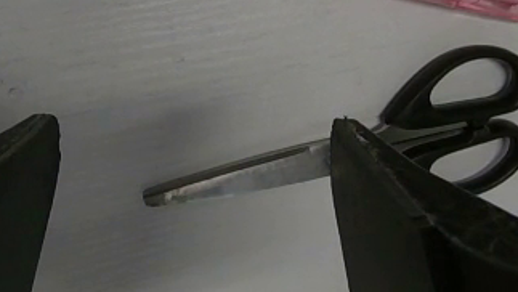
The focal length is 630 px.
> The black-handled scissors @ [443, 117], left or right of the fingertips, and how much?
Roughly 9.4 cm right.
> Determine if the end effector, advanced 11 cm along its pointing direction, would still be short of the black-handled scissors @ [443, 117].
no
